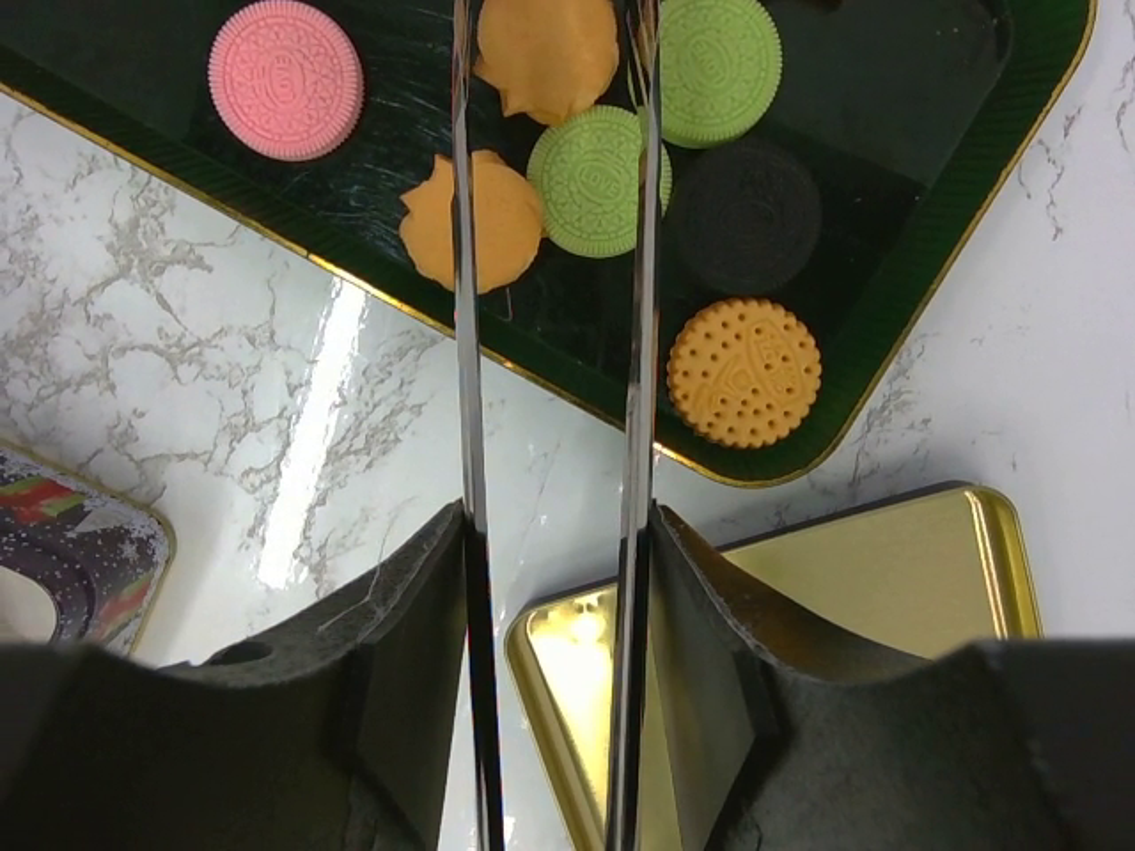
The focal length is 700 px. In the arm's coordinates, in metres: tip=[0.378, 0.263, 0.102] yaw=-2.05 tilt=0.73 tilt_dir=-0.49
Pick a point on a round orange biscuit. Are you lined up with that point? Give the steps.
Round orange biscuit: at (550, 52)
Spot straight below the gripper: (555, 452)
Gap right in the image: about 0.000 m
Gap up in the image: about 0.119 m
Image right, in the arm's axes = (cos(yaw), sin(yaw)) = (cos(-2.05), sin(-2.05)) = (-0.461, -0.887)
Image up, in the arm's axes = (-sin(yaw), cos(yaw)) = (0.887, -0.461)
Move = gap right * image right + gap up * image up = 0.000 * (-0.461, -0.887) + 0.119 * (0.887, -0.461) = (0.106, -0.055) m
Goal = tip + move = (0.378, 0.263) + (0.106, -0.055) = (0.484, 0.208) m
Length of the move = sqrt(0.106^2 + (-0.055)^2) = 0.119 m
Lined up (within 0.02 m)? 0.119 >= 0.02, so no
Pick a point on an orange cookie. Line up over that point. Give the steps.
Orange cookie: at (742, 371)
Spot straight below the gripper: (555, 452)
Gap right in the image: about 0.059 m
Gap up in the image: about 0.028 m
Image right, in the arm's axes = (cos(yaw), sin(yaw)) = (cos(-2.05), sin(-2.05)) = (-0.461, -0.887)
Image up, in the arm's axes = (-sin(yaw), cos(yaw)) = (0.887, -0.461)
Move = gap right * image right + gap up * image up = 0.059 * (-0.461, -0.887) + 0.028 * (0.887, -0.461) = (-0.002, -0.065) m
Goal = tip + move = (0.378, 0.263) + (-0.002, -0.065) = (0.376, 0.198) m
Length of the move = sqrt((-0.002)^2 + (-0.065)^2) = 0.065 m
Already lined up (within 0.02 m)? 0.065 >= 0.02, so no
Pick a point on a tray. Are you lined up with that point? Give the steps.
Tray: at (912, 101)
Spot straight below the gripper: (555, 452)
Gap right in the image: about 0.112 m
Gap up in the image: about 0.111 m
Image right, in the arm's axes = (cos(yaw), sin(yaw)) = (cos(-2.05), sin(-2.05)) = (-0.461, -0.887)
Image up, in the arm's axes = (-sin(yaw), cos(yaw)) = (0.887, -0.461)
Move = gap right * image right + gap up * image up = 0.112 * (-0.461, -0.887) + 0.111 * (0.887, -0.461) = (0.047, -0.151) m
Goal = tip + move = (0.378, 0.263) + (0.047, -0.151) = (0.425, 0.112) m
Length of the move = sqrt(0.047^2 + (-0.151)^2) = 0.158 m
Lined up (within 0.02 m)? 0.158 >= 0.02, so no
